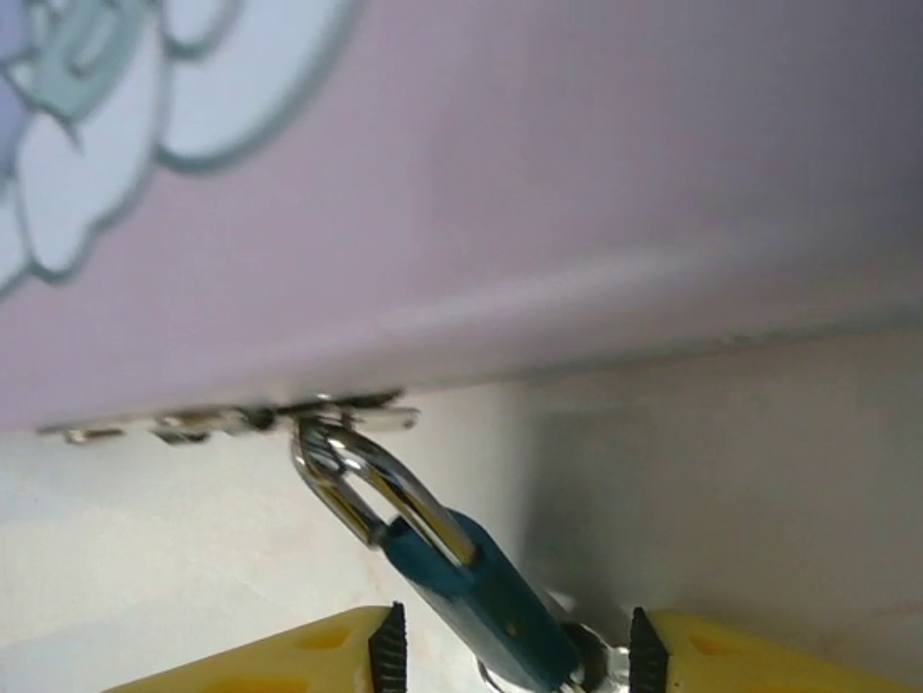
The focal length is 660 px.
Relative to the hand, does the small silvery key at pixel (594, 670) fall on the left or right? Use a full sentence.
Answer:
From the hand's current position, the small silvery key at pixel (594, 670) is to the right.
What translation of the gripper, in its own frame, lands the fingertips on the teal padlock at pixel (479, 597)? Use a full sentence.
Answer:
Getting the fingertips onto the teal padlock at pixel (479, 597) requires moving 0.2 inches to the left, 0.3 inches up and 0.0 inches forward.
